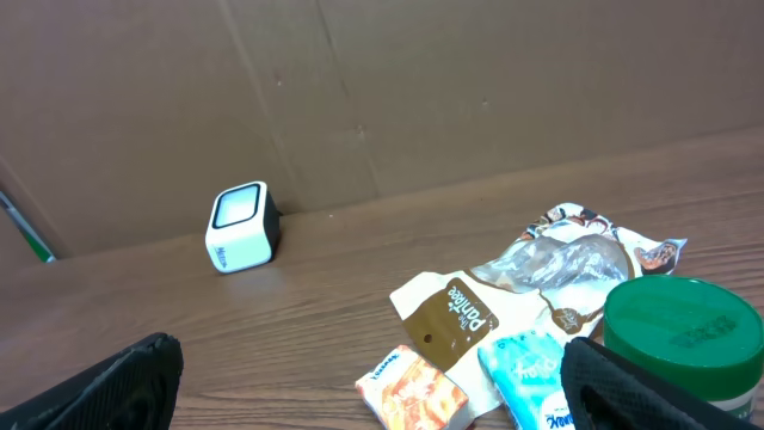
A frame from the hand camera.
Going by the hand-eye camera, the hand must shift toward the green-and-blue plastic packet down.
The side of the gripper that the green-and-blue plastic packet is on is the right.
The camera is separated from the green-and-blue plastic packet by 25 cm.
